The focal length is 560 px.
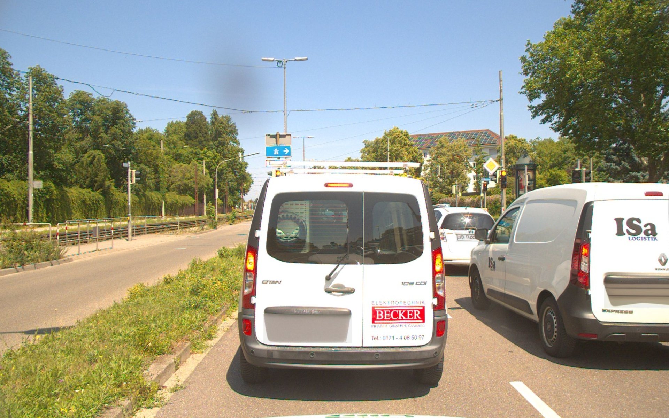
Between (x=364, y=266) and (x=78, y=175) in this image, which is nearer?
(x=364, y=266)

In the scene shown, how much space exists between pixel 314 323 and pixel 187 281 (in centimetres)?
605

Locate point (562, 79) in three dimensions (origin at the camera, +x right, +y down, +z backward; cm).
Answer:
(1499, -807, -3784)

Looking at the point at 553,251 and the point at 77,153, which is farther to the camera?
the point at 77,153

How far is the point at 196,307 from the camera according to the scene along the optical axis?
712cm

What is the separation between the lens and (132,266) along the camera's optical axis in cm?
1499

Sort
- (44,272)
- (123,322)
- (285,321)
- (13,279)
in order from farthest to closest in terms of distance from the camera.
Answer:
(44,272)
(13,279)
(123,322)
(285,321)

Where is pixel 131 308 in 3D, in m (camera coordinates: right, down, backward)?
(-2.59, 1.23, -7.01)

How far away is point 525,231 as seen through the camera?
6944mm

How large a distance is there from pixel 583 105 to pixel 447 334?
120ft

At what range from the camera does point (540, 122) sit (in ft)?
149

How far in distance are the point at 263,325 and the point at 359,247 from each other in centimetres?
94

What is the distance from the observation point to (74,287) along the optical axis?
1091 cm

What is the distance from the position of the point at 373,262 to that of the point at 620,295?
274 cm

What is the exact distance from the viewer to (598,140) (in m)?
43.7

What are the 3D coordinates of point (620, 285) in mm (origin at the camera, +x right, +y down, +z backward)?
(2702, 736, -5413)

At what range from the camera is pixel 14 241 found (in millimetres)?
15319

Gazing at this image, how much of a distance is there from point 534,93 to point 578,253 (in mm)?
37959

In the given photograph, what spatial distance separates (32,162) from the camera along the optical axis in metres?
41.3

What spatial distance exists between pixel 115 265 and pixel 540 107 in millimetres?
38584

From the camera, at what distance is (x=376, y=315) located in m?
4.37

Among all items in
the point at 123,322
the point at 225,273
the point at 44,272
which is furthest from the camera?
the point at 44,272

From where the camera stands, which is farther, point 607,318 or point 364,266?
point 607,318
